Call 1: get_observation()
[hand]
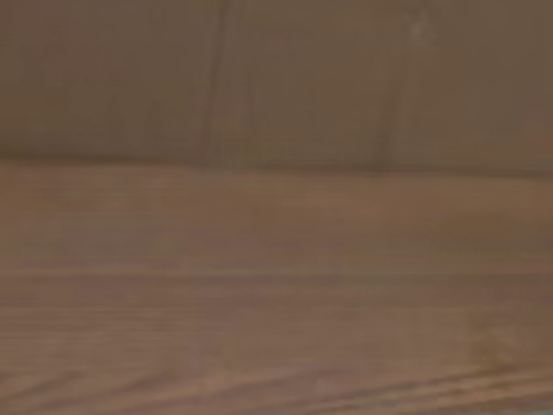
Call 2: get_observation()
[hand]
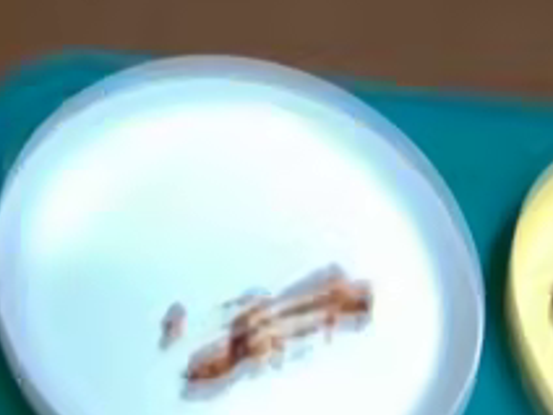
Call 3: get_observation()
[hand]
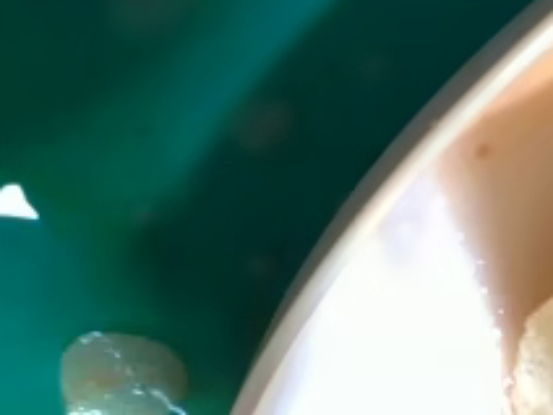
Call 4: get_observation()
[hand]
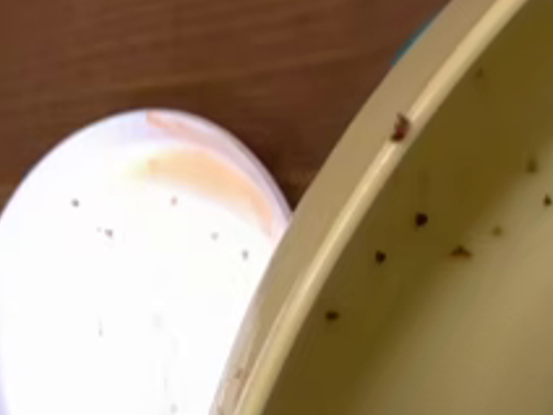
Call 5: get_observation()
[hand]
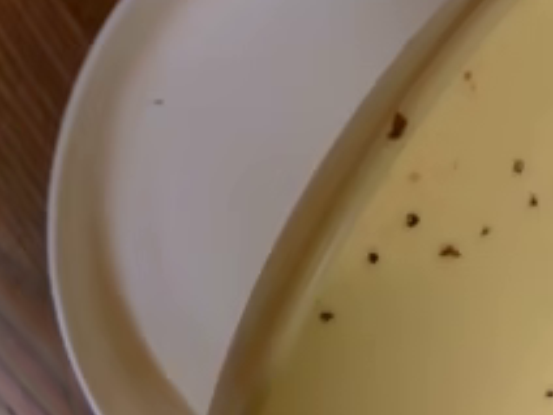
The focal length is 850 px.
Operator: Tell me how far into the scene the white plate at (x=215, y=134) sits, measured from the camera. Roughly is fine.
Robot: ~22 centimetres.
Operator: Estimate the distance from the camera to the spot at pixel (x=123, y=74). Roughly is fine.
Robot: ~20 centimetres.
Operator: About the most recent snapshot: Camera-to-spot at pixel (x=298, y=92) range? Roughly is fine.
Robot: ~22 centimetres.
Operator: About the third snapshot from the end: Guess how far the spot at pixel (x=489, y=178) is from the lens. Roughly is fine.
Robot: ~9 centimetres.
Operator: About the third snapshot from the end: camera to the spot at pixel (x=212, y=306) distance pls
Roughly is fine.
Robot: ~10 centimetres.
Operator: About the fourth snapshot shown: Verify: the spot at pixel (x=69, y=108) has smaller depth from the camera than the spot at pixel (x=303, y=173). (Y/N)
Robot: N.
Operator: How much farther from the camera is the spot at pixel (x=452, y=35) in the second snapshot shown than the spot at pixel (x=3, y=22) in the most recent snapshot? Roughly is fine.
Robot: 23 centimetres.
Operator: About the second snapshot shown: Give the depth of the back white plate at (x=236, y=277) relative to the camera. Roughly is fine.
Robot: ~33 centimetres.
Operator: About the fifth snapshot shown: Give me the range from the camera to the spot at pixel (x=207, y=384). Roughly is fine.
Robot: ~23 centimetres.
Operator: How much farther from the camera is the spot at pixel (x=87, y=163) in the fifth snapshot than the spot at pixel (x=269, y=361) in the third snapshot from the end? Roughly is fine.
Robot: 11 centimetres.
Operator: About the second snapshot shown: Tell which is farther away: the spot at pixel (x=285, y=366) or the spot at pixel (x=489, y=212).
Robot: The spot at pixel (x=489, y=212).
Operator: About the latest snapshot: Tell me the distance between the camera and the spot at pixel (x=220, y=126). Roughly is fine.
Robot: ~22 centimetres.
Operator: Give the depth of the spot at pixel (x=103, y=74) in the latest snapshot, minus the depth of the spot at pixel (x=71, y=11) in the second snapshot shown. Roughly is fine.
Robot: -19 centimetres.
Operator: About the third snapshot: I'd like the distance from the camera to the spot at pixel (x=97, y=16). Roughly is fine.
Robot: ~8 centimetres.
